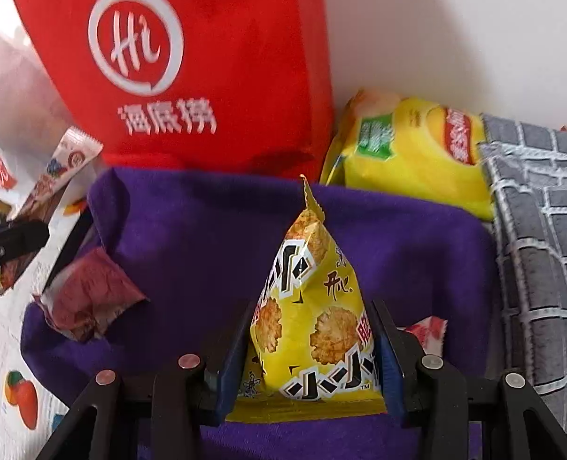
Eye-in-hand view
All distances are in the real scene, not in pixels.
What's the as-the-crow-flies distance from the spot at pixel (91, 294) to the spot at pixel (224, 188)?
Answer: about 13.0 cm
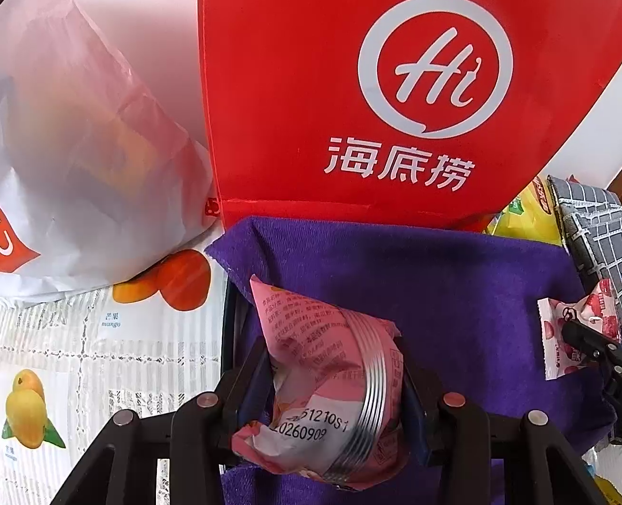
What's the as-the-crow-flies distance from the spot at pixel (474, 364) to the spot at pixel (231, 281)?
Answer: about 18.3 cm
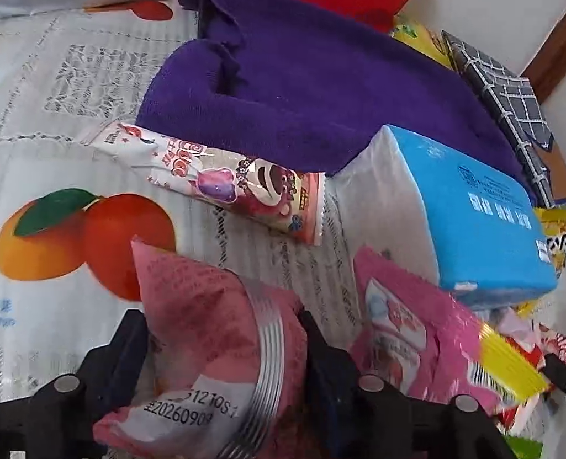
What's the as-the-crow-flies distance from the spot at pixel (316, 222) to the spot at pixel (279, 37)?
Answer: about 20.2 cm
